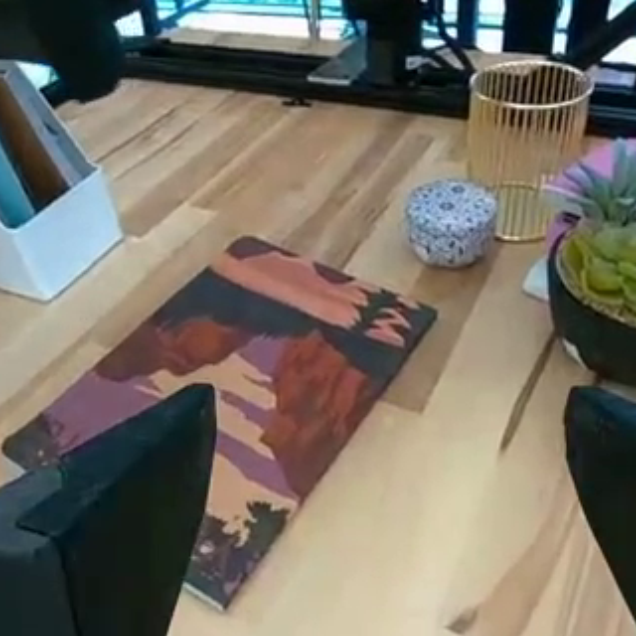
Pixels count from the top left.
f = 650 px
### Horizontally, is the gripper on the left of the small speckled pot at <452, 207>?
yes

### Is your hand currently to the right of the plant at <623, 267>?
no

